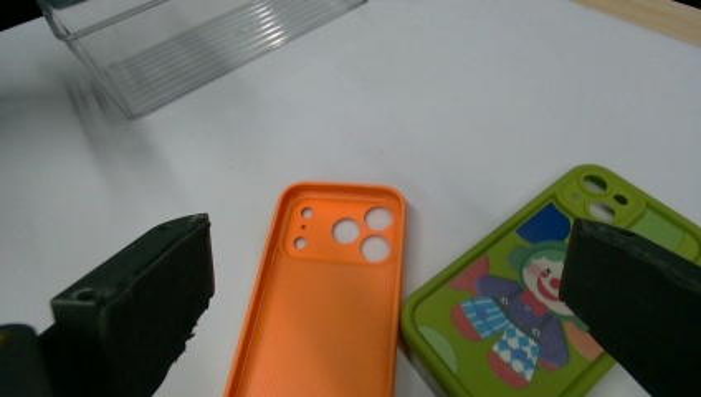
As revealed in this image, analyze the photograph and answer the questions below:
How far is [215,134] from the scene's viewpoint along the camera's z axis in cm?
27.4

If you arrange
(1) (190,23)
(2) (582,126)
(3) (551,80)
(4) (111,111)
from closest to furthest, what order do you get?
(2) (582,126) → (3) (551,80) → (4) (111,111) → (1) (190,23)

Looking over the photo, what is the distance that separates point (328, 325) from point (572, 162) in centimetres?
17.7

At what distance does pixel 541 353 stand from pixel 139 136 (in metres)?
0.305

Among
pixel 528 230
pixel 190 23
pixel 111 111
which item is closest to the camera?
pixel 528 230

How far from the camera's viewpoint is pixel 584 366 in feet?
0.494

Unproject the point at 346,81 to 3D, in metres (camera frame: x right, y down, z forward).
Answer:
(-0.003, -0.095, 0.291)

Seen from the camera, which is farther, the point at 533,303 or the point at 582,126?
the point at 582,126

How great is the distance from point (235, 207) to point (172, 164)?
0.230 ft

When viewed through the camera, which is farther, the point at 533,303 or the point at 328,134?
the point at 328,134

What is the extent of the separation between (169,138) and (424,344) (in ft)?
0.782

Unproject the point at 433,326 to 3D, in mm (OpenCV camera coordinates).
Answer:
(39, 59, 166)

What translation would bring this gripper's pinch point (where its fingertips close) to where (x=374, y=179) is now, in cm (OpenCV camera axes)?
(0.7, -1.9, 12.0)

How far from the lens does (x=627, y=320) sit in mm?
72

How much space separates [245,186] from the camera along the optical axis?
24.2cm

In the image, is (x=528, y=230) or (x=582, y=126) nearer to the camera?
(x=528, y=230)

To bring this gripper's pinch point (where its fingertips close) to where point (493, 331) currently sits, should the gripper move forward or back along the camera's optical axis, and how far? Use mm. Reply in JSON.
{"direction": "forward", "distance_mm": 50}

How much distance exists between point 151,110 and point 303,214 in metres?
0.179

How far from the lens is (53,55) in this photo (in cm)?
37.3

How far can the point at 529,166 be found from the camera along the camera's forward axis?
0.735ft

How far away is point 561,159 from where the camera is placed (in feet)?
0.737

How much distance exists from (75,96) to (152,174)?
0.149m

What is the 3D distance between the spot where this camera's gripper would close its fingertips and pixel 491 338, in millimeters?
92

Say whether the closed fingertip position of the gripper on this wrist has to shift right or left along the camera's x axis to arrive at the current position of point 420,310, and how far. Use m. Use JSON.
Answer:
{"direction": "right", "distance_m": 0.025}

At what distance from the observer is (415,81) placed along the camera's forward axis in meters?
0.282

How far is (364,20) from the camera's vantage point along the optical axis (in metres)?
0.339

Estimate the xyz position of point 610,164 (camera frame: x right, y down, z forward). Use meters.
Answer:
(0.159, -0.021, 0.218)
